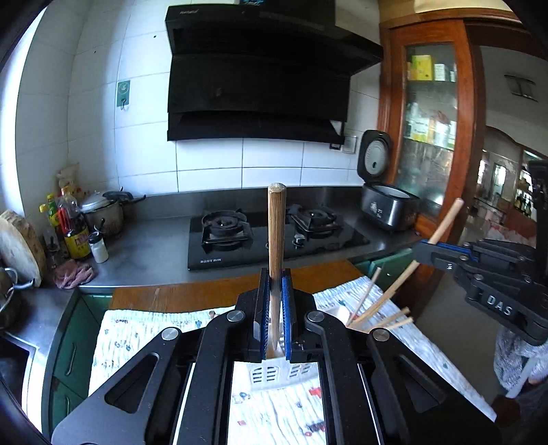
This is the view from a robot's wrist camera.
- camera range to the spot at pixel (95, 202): 64.8 centimeters.
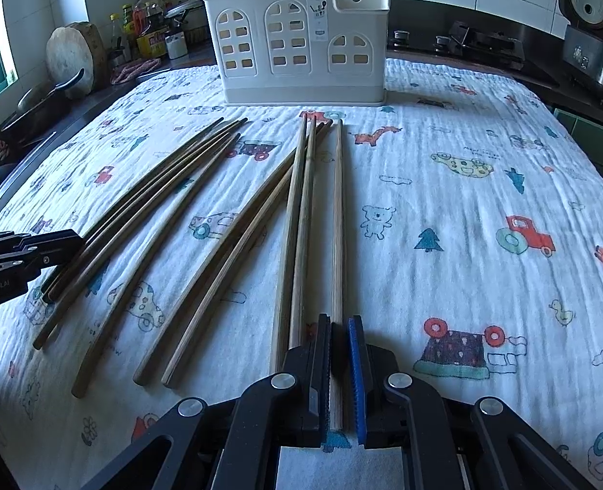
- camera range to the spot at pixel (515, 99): 30.7 centimeters.
